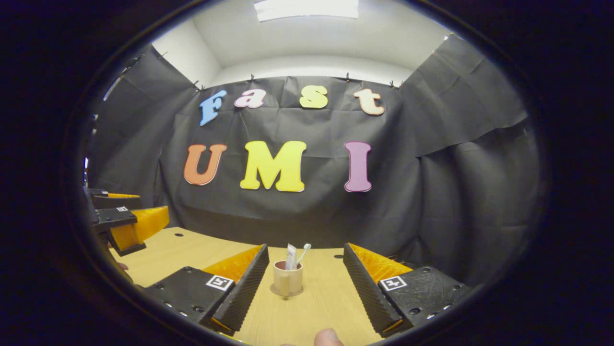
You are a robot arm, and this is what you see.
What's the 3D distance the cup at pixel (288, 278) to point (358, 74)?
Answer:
It comes to 1.661 m.
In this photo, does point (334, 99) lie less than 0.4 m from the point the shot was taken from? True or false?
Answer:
false
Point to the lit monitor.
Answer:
I don't see any lit monitor in this image.
